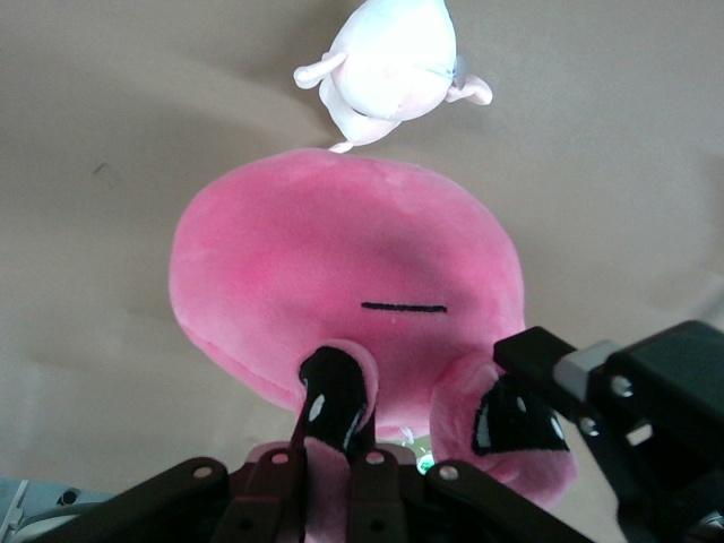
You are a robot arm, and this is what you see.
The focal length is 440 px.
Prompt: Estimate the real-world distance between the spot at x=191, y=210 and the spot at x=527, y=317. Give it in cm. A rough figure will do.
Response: 61 centimetres

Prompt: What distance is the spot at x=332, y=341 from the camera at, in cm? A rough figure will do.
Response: 16 centimetres

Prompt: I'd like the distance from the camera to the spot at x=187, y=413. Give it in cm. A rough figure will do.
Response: 65 centimetres

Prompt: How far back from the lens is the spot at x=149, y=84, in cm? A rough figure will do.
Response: 45 centimetres

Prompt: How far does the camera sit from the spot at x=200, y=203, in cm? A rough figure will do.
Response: 18 centimetres

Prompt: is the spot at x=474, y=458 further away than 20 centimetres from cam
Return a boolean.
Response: False

